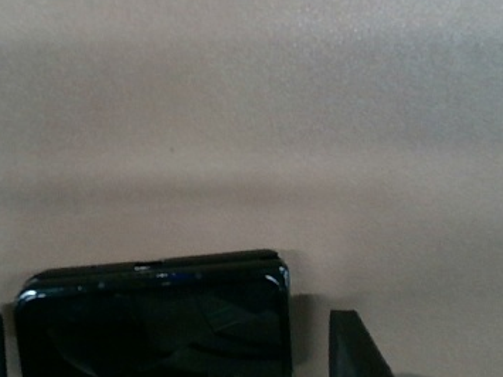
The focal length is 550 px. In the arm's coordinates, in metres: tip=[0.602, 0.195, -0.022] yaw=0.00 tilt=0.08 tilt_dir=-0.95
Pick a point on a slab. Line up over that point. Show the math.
Slab: at (157, 364)
Spot straight below the gripper: (169, 323)
Error right in the image: about -0.003 m
Error up in the image: about 0.000 m
Image right, in the arm's axes = (cos(yaw), sin(yaw)) = (cos(0.00), sin(0.00)) = (1.000, 0.000)
Image up, in the arm's axes = (-sin(yaw), cos(yaw)) = (0.000, 1.000)
Move = error right * image right + error up * image up = -0.003 * (1.000, 0.000) + 0.000 * (0.000, 1.000) = (-0.003, 0.000) m
New position = tip + move = (0.602, 0.195) + (-0.003, 0.000) = (0.599, 0.195) m
Length of the move = sqrt((-0.003)^2 + 0.000^2) = 0.003 m
Lined up before the move (within 0.02 m)? 0.003 < 0.02, so yes
